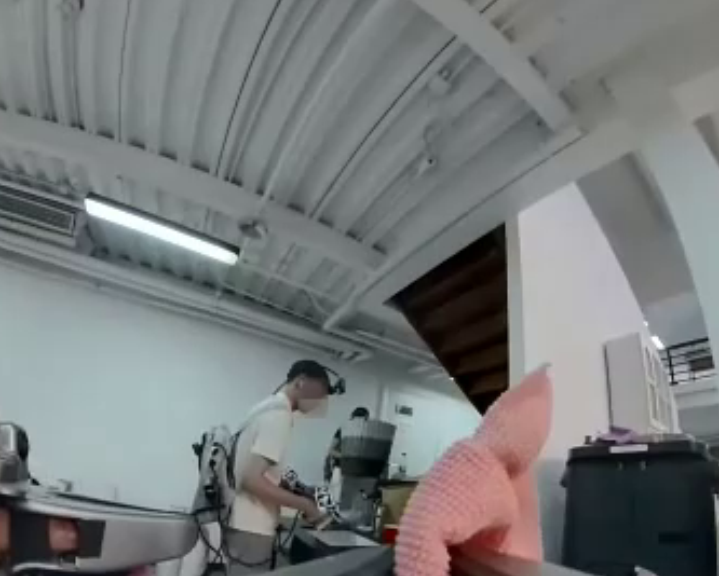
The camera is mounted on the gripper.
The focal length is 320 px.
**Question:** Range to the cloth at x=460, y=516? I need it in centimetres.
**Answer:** Close to 7.9 centimetres.

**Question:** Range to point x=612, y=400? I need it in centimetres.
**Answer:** Close to 162.8 centimetres.

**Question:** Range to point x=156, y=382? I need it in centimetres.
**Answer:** Close to 298.8 centimetres.

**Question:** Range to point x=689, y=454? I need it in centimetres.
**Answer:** Close to 61.1 centimetres.

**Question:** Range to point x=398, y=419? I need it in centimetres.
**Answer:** Close to 395.4 centimetres.

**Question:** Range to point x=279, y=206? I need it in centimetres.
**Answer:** Close to 249.4 centimetres.

